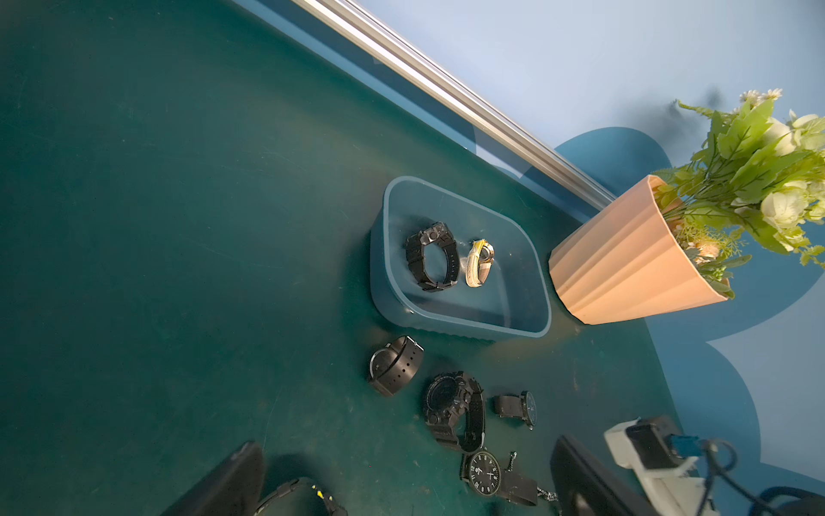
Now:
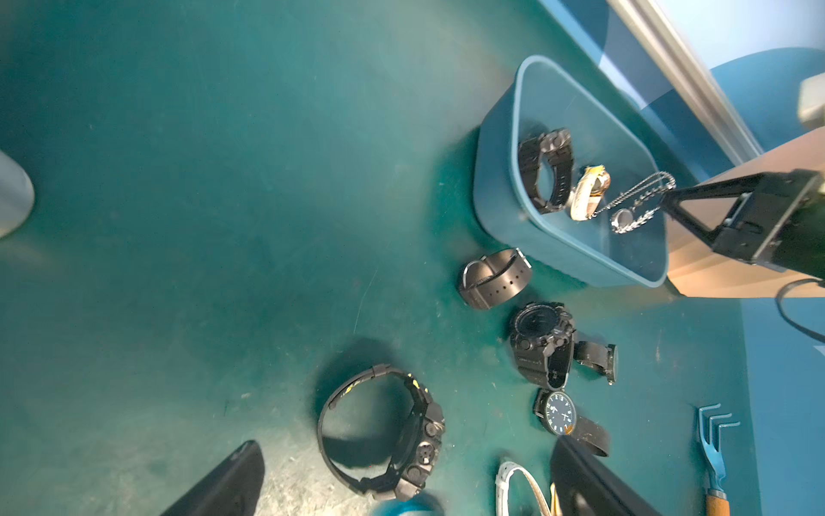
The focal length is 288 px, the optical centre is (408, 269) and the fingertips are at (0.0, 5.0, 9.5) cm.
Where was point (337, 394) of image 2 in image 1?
out of view
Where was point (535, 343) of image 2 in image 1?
[441, 416]
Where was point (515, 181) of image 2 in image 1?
[391, 284]
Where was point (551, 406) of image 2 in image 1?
[476, 468]
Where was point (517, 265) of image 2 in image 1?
[406, 353]
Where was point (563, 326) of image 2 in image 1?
[462, 395]
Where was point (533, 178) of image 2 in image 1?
[421, 266]
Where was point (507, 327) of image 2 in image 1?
[421, 402]
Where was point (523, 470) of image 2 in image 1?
out of view
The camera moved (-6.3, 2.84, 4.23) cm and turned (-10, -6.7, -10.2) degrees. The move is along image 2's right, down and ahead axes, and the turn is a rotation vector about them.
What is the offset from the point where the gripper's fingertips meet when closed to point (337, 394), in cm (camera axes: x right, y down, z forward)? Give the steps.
Match in image 1: out of view, so can't triangulate
Estimated depth ≈ 17.9 cm
Right of the camera ≈ -4.4 cm
Down from the camera ≈ 7.2 cm
Offset = (right, down, depth) − fingertips = (-4.4, 7.2, 17.9) − (0.0, 5.0, 9.5) = (-4.4, 2.2, 8.4) cm
Between the fingers? no
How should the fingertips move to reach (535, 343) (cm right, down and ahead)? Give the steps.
Match in image 1: (441, 416)
Lens distortion: small
Without the rotation = (441, 416) rotated by (10, 6.7, 10.2) degrees = (451, 365)
Parallax in x = 451 − 535 = -84 px
Pixels from centre = 451 − 408 = 43 px
Depth = (focal length × move right − pixels from centre × move ahead) ÷ parallax = (288 × (-6.3) − 43 × 4.23) ÷ (-84) = (-1814.4 − 181.89) ÷ (-84) = -1996.29 ÷ (-84) = 23.8 cm
Right of the camera ≈ 10.4 cm
Down from the camera ≈ 5.7 cm
Offset = (right, down, depth) − fingertips = (10.4, 5.7, 23.8) − (0.0, 5.0, 9.5) = (10.4, 0.7, 14.3) cm
Between the fingers? no
